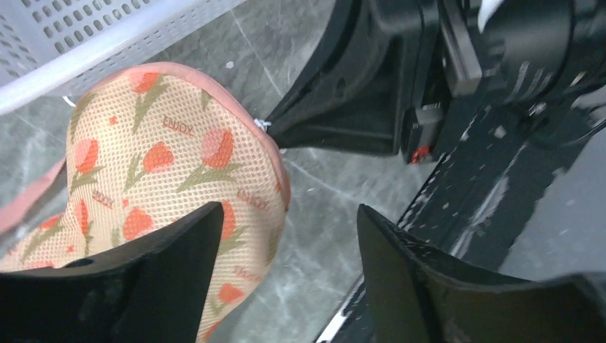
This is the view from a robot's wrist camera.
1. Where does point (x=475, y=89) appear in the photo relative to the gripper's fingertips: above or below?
Above
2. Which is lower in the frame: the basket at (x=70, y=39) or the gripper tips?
The gripper tips
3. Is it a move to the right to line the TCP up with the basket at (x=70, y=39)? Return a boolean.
False
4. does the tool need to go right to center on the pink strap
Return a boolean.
False
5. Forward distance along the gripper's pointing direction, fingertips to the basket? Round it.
7 inches
